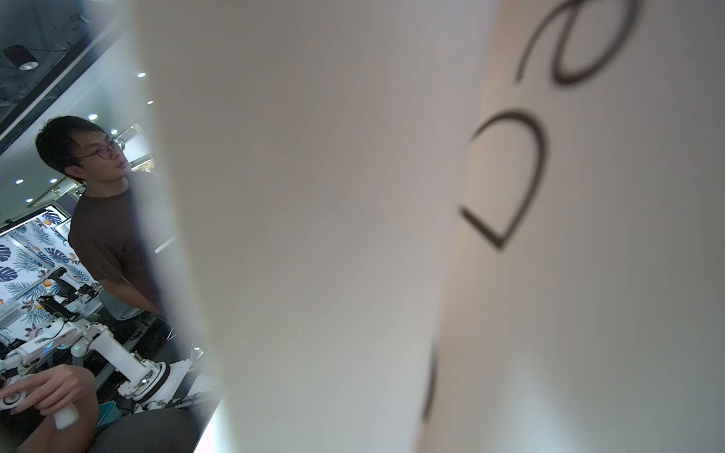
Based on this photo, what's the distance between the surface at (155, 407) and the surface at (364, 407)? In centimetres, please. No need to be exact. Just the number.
106
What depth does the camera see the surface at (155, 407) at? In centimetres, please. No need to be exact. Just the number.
79
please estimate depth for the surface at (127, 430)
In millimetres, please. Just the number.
719
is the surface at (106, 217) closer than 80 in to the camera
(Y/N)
Y
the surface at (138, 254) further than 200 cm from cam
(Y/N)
N
